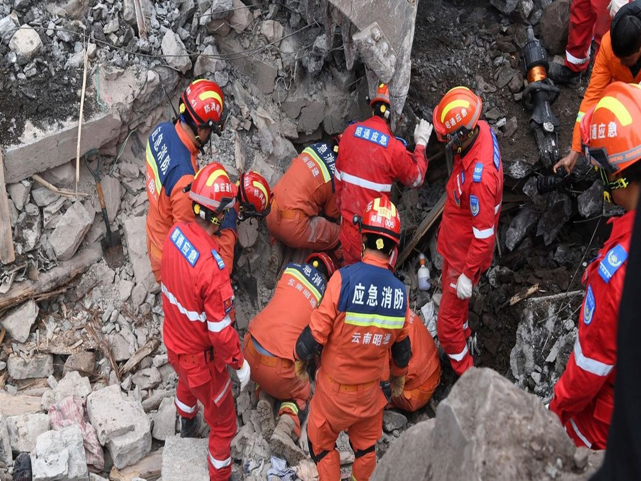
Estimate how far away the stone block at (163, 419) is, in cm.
542.2
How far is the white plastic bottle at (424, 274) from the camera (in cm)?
653.1
